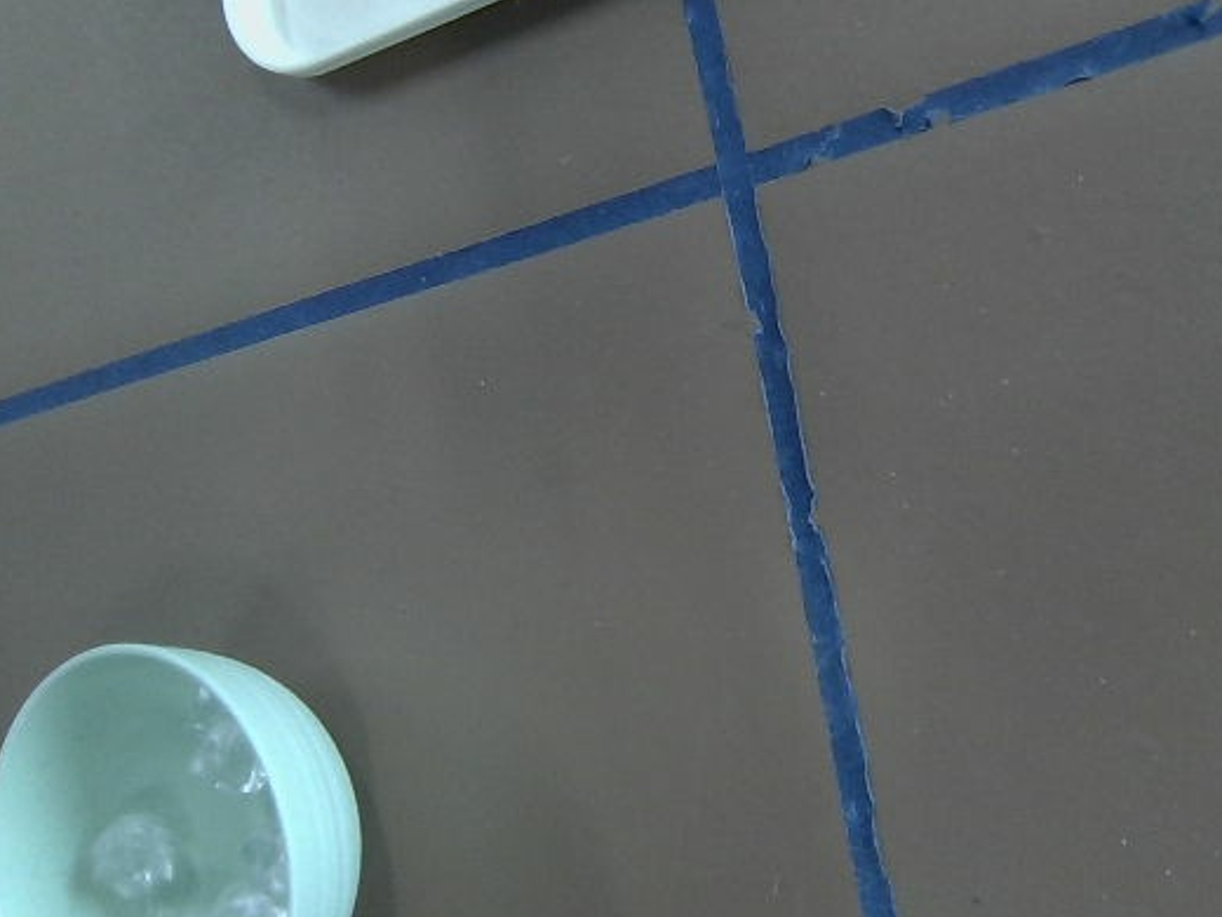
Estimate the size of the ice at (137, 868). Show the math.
True size ≈ 2.9 cm
Opposite edges: (114, 821), (152, 897)
Apparent size = √((152 - 114)² + (897 - 821)²) = 85 px
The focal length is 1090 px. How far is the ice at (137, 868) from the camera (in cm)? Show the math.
Distance from the camera = focal length · true size / apparent size = 1090 · 2.9 / 85 = 37.2 cm
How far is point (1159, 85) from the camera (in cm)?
28.0
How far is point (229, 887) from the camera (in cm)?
37.1
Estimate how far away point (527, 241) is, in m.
0.348
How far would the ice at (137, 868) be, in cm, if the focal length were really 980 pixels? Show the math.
Distance from the camera = focal length · true size / apparent size = 980 · 2.9 / 85 = 33.4 cm
